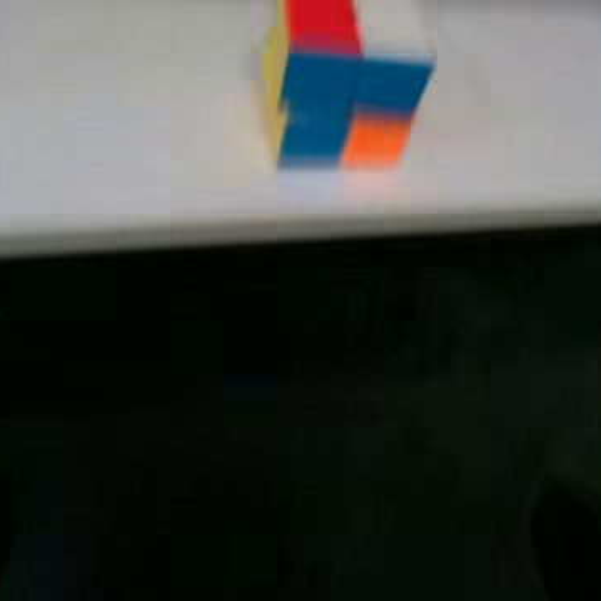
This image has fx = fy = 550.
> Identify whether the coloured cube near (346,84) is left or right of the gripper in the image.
I'd say right.
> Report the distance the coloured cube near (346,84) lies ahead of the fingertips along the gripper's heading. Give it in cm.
About 14.1 cm.
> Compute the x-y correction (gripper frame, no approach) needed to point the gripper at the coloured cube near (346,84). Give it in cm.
It's 2.3 cm right and 5.1 cm up in the gripper's frame.
